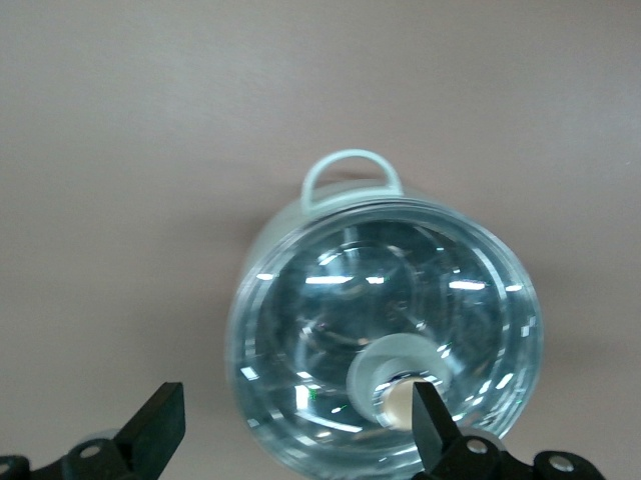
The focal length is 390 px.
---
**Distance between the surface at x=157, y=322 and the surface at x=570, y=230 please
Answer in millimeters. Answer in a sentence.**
It comes to 469 mm.

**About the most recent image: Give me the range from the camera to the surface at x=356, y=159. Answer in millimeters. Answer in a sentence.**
Its depth is about 394 mm.

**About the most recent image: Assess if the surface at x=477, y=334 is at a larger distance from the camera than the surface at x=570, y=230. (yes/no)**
no

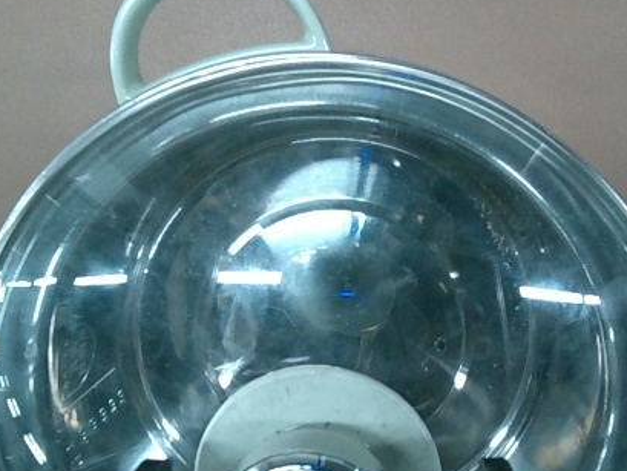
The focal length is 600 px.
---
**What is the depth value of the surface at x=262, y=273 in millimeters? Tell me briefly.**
About 235 mm from the camera.

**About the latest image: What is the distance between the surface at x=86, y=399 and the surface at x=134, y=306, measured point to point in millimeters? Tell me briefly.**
Roughly 40 mm in a straight line.

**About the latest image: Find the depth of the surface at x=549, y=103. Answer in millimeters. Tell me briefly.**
302 mm from the camera.

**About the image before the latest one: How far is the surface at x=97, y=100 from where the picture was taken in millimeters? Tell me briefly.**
358 mm or so.

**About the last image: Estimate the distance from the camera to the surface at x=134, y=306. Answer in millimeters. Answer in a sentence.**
I'd say 231 mm.

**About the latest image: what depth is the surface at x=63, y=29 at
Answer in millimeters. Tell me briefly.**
Maybe 318 mm.

